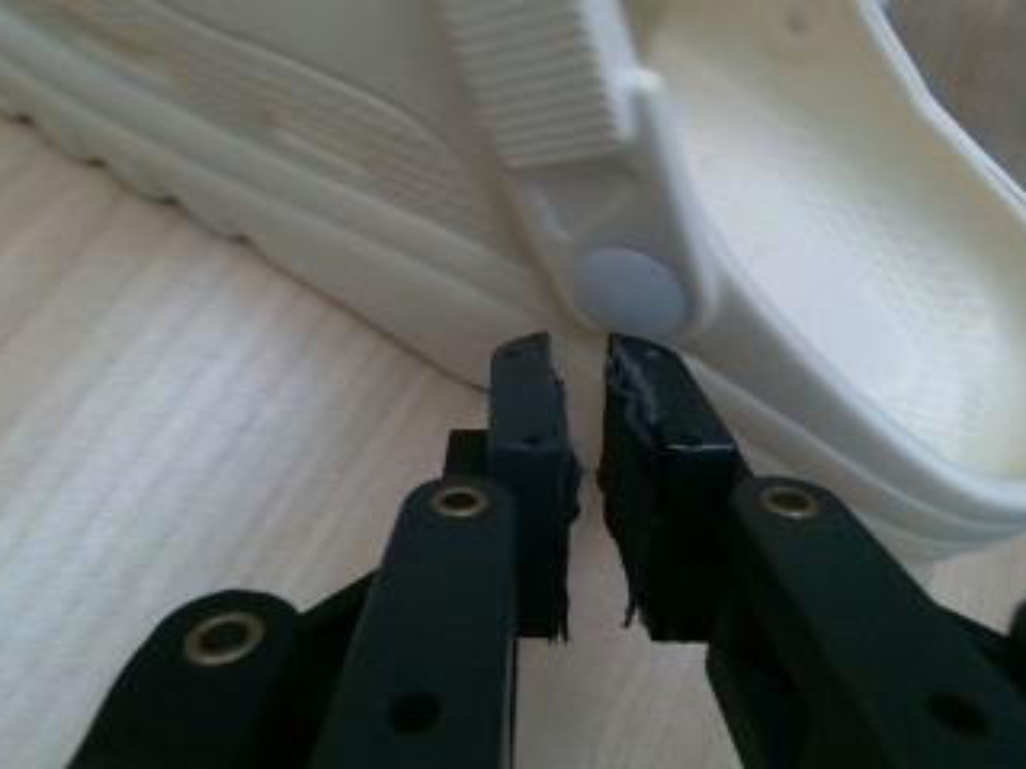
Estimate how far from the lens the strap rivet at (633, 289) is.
About 90 mm.
